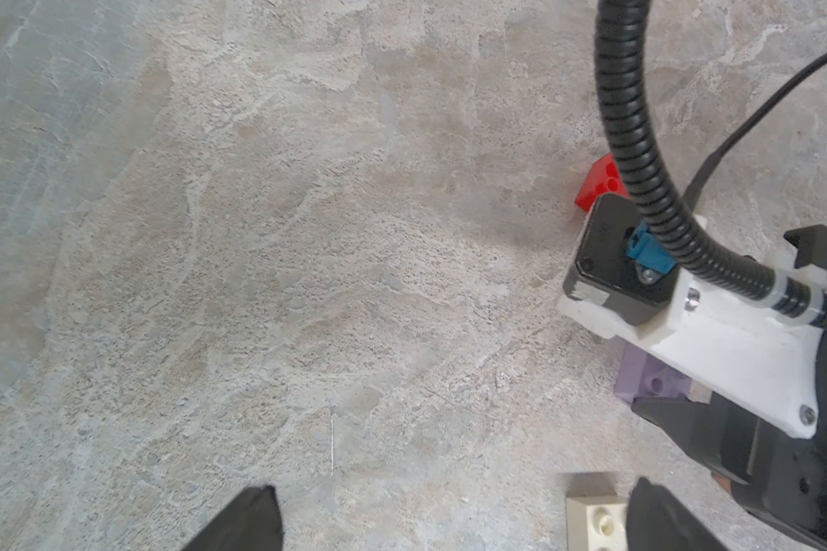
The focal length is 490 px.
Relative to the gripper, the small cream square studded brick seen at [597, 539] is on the right.
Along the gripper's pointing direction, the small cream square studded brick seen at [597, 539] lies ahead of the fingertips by 7.3cm.
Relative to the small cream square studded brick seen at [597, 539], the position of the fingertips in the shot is higher.
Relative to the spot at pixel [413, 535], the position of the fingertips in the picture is higher.
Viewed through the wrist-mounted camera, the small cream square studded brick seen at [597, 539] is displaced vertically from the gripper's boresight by 12.8cm down.
